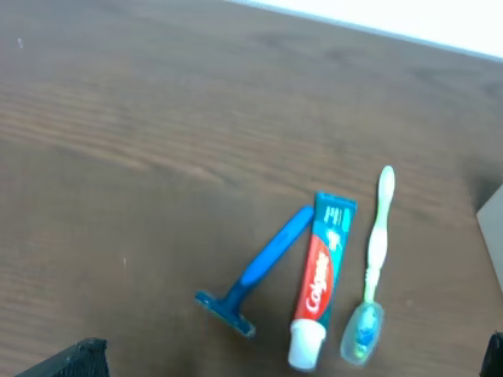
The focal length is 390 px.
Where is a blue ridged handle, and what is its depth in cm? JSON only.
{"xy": [267, 257], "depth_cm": 26.4}
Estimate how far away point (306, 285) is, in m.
0.253
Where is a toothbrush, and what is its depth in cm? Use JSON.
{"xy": [364, 325], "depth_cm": 23.9}
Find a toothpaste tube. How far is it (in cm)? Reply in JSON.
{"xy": [335, 209], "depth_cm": 31.0}
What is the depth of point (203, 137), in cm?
35.0
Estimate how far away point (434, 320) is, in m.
0.276
